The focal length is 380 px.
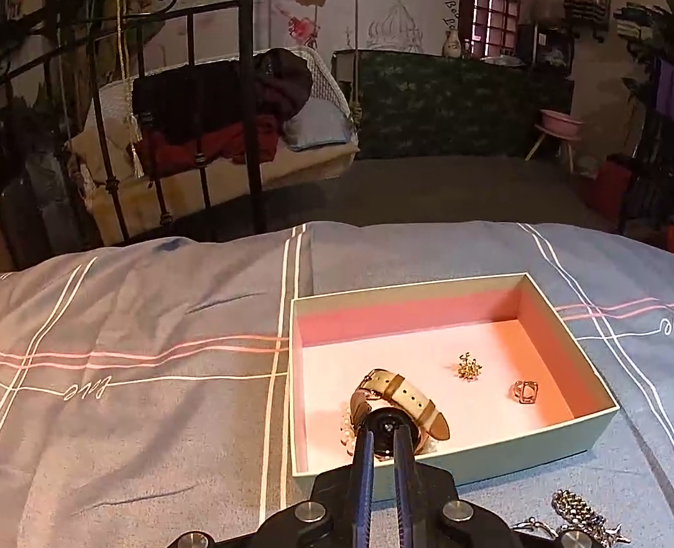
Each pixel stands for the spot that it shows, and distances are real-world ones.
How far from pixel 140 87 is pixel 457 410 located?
5.436 ft

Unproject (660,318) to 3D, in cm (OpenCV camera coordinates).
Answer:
(35.4, 3.3, 31.0)

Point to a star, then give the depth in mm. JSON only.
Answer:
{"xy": [611, 535], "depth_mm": 145}

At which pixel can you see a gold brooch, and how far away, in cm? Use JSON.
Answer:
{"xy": [469, 367], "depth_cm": 27.2}

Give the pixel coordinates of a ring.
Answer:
(526,390)

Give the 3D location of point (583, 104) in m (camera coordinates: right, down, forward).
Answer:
(1.949, -1.524, 2.482)

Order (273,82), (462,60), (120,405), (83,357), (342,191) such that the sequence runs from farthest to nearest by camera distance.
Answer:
(462,60)
(342,191)
(273,82)
(83,357)
(120,405)

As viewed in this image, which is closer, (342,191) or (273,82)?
(273,82)

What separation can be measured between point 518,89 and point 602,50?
0.904 metres

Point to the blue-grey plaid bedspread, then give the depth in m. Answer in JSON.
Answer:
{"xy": [106, 420], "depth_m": 0.256}

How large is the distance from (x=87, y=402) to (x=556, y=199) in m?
2.306

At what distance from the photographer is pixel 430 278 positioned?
0.383m

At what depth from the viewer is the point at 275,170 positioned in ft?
4.464

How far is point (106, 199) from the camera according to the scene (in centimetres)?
121.2

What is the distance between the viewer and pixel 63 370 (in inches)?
12.02

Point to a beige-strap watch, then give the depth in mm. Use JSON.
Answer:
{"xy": [410, 398], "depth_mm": 201}

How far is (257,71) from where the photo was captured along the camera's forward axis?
1.526 metres

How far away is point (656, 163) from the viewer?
1603 mm

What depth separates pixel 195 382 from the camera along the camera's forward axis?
0.290 m

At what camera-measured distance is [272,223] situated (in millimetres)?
1685

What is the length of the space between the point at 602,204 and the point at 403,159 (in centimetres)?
128.5

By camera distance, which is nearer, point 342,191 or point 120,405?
point 120,405
